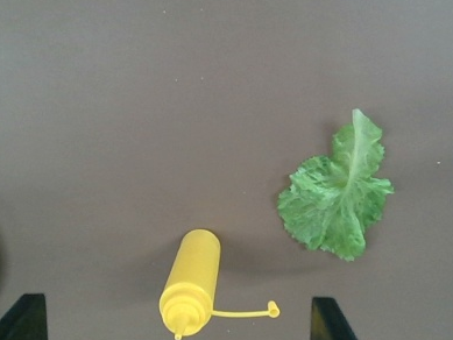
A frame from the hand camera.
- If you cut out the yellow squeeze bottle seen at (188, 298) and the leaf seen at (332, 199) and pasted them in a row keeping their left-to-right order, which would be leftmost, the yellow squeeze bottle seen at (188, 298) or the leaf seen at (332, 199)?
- the yellow squeeze bottle
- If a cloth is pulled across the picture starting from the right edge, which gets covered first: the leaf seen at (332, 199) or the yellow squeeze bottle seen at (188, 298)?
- the leaf
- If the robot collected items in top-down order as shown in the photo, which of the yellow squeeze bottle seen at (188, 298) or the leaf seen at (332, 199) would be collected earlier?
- the leaf
